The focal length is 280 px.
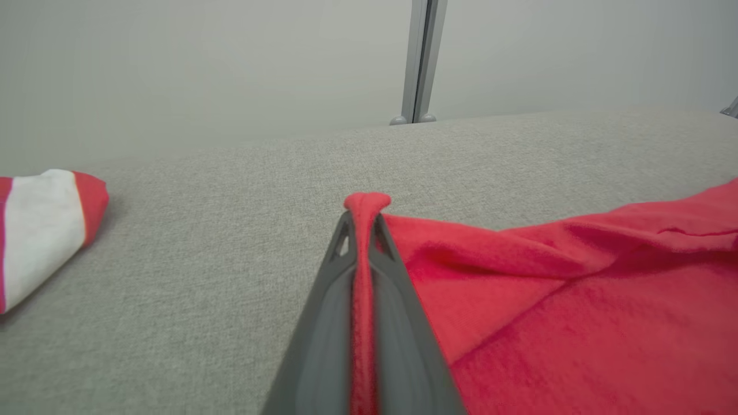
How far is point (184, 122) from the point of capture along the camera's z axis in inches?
21.32

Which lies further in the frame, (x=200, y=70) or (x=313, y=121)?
(x=313, y=121)

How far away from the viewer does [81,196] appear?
18.3cm

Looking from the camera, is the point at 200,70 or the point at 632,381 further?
the point at 200,70

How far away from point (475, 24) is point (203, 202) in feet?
1.903

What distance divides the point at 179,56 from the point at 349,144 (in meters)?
0.402

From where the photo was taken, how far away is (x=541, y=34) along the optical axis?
575 mm

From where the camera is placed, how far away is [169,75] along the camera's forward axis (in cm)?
48.3

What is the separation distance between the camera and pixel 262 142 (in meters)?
0.298

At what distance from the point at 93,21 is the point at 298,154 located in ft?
1.481

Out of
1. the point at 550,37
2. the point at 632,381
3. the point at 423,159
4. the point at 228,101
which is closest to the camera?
the point at 632,381

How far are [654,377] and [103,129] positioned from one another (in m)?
0.774

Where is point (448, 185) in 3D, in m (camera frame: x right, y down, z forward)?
(0.064, -0.013, 0.225)

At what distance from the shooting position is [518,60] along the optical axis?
1.984ft

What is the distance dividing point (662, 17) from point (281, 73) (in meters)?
0.862

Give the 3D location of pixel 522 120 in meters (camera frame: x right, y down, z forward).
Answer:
(0.181, -0.096, 0.329)

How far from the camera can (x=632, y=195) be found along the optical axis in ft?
0.708

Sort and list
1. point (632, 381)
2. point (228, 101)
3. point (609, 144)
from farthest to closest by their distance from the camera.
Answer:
point (228, 101) → point (609, 144) → point (632, 381)

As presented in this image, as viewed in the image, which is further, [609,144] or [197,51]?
[197,51]

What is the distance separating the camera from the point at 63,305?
146 millimetres

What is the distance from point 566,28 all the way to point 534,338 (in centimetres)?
70.9

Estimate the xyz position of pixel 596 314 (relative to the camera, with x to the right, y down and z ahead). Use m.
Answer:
(0.114, 0.057, 0.138)

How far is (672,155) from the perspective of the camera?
270 mm
